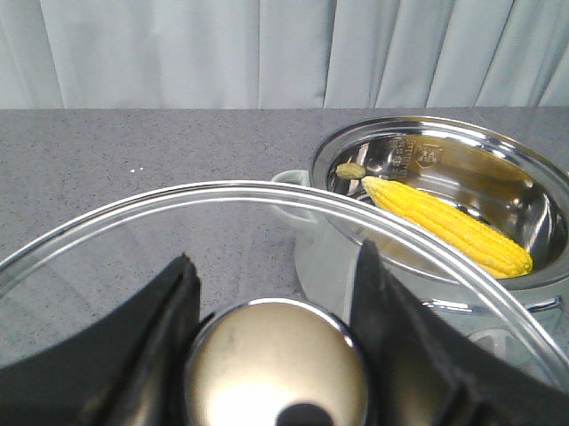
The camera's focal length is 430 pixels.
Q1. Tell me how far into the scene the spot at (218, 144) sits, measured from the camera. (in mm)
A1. 666 millimeters

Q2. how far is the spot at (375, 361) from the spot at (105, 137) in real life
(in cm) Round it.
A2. 65 centimeters

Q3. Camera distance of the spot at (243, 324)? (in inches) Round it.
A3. 4 inches

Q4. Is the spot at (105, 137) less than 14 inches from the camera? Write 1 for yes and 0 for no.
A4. 0

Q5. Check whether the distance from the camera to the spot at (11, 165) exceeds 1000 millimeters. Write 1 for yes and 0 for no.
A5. 0

